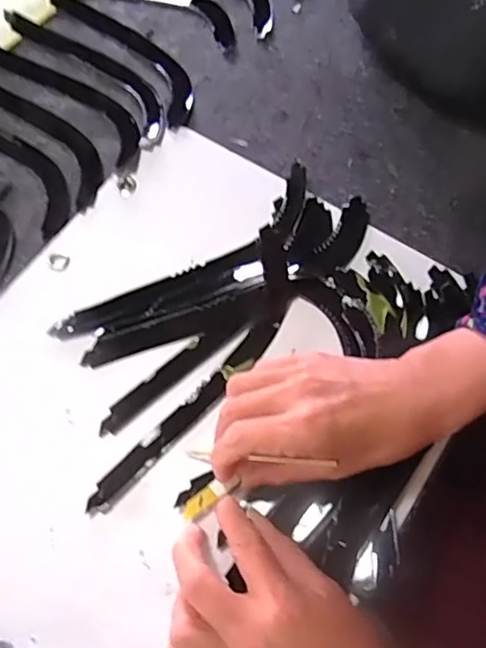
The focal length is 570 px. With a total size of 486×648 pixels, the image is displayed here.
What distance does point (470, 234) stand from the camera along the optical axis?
16.97 inches

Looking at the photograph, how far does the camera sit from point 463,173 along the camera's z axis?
45.6 cm

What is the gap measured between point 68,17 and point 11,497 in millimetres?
442

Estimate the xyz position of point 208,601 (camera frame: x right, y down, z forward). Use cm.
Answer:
(-1.6, 14.6, 28.9)

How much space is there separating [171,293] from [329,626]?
24.3 centimetres

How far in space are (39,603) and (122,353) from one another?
0.531ft

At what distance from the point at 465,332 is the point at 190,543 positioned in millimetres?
201

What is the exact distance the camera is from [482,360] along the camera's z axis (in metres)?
0.31

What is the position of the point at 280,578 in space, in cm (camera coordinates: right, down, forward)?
(2.1, 13.5, 29.0)

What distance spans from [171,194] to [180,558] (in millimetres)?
276

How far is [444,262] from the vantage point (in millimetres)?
417

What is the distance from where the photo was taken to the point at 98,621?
32.6cm

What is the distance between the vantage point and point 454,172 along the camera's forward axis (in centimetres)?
45.9

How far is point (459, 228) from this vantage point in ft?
1.43

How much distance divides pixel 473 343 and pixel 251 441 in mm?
140

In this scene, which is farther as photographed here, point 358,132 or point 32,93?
point 32,93

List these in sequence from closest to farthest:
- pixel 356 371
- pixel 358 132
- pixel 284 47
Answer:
pixel 356 371 → pixel 358 132 → pixel 284 47

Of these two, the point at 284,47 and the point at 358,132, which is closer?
the point at 358,132

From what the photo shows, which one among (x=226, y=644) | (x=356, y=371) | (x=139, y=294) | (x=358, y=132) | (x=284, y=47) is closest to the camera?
(x=226, y=644)

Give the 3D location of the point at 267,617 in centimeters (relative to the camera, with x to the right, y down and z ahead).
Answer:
(1.4, 14.7, 27.4)

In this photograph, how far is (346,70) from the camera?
19.96 inches

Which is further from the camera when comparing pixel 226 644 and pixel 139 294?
pixel 139 294

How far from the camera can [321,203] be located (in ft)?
1.47
